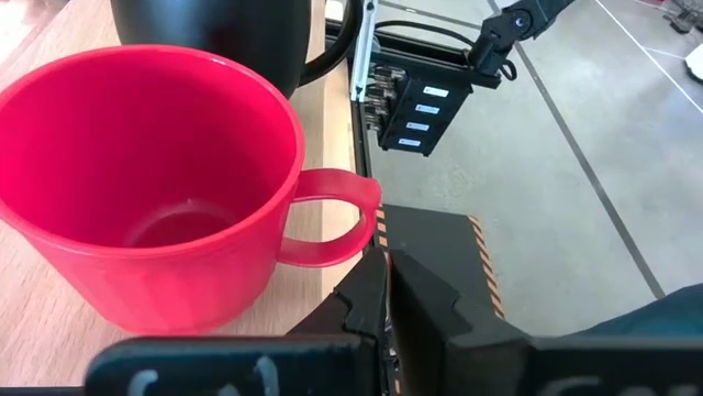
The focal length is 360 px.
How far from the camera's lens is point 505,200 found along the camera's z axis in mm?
1819

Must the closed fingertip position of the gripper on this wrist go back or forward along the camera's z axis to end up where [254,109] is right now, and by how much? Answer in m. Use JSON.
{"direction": "forward", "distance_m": 0.033}

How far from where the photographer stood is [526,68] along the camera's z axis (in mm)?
2776

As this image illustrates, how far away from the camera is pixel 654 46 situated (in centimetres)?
386.0

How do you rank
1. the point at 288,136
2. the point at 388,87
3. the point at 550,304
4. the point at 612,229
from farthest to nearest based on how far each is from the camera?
the point at 612,229
the point at 550,304
the point at 388,87
the point at 288,136

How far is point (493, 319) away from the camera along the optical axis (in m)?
0.064

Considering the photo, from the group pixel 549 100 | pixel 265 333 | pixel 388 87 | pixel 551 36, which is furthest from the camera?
pixel 551 36

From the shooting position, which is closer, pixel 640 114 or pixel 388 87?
pixel 388 87

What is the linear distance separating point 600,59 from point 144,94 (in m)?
4.132

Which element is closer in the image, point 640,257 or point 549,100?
point 640,257

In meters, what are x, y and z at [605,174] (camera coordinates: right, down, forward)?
(1.579, -0.171, 2.217)

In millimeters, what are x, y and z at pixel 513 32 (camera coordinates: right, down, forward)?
(259, -275, 575)

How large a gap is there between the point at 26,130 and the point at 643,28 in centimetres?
573.5

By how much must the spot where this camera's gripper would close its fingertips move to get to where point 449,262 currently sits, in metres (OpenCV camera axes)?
(0.383, 0.232, 1.365)

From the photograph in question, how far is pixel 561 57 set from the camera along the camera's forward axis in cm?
306.3

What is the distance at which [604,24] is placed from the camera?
3890 millimetres

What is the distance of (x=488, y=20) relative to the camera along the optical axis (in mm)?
590

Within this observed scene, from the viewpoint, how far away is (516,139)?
85.58 inches

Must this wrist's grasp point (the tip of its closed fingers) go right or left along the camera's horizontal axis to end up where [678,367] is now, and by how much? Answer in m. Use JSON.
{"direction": "right", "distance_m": 0.022}

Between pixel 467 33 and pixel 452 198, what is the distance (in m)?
1.856

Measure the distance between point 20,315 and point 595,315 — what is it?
191.0 centimetres

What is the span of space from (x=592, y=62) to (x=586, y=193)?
1.856m

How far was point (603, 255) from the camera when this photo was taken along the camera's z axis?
1792 mm

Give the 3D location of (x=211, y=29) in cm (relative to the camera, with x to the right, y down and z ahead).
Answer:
(-6.5, -7.8, 16.1)

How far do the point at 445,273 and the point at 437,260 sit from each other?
62 millimetres

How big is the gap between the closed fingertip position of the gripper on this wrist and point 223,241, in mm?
49

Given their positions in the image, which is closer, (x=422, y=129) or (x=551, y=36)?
(x=422, y=129)
